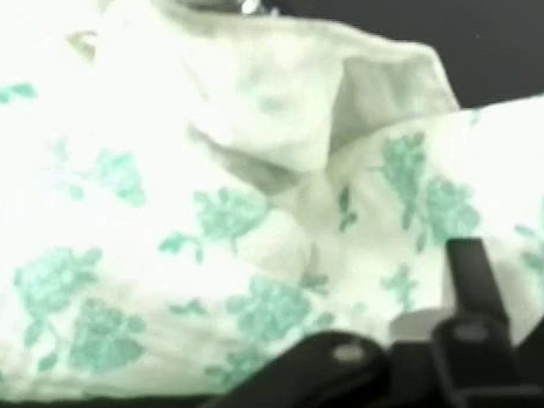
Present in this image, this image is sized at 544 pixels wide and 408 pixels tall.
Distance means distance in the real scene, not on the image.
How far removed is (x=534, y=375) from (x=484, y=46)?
11.9 centimetres

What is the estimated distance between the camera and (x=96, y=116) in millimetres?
159

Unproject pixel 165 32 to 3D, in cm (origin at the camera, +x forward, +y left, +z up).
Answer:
(14.9, 1.8, 2.9)

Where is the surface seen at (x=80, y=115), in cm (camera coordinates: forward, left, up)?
(16.0, 3.4, 1.6)

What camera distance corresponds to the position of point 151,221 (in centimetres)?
15.8

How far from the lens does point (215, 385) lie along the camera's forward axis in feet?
0.55

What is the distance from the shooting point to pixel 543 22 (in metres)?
0.29

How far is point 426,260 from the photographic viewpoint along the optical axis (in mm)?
174

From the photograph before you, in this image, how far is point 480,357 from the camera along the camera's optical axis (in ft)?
0.39

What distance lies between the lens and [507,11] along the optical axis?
11.45 inches

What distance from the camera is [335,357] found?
0.12 metres

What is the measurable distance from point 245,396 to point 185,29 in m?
0.07

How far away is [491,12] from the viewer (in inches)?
11.53

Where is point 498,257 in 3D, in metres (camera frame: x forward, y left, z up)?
(0.167, -0.045, -0.011)
